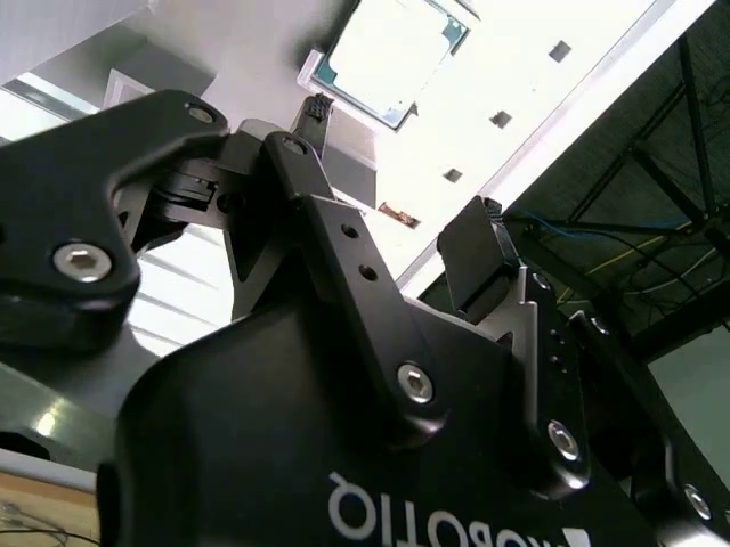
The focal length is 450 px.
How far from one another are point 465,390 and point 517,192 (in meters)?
0.207

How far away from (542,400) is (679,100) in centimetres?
124.5

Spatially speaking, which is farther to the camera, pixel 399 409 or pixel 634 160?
pixel 634 160

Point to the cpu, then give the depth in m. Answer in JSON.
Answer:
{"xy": [389, 52], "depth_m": 0.200}

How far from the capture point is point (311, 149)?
116mm

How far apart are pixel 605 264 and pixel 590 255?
0.060 metres

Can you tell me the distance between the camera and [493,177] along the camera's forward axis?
10.24 inches

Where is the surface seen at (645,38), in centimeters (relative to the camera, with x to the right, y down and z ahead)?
(13.2, -10.9, 20.8)

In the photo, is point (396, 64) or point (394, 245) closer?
point (396, 64)

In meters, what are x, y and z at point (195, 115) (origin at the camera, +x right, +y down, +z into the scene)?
(-0.038, -0.036, 0.103)

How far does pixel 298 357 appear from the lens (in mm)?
72

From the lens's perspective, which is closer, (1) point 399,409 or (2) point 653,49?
(1) point 399,409

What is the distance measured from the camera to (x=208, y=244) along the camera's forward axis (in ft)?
0.949

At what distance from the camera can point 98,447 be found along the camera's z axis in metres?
0.061

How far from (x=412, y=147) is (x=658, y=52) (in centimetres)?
12.4

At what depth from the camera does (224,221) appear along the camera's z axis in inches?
4.55

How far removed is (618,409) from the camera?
10.4 cm

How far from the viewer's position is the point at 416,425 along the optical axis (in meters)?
0.065
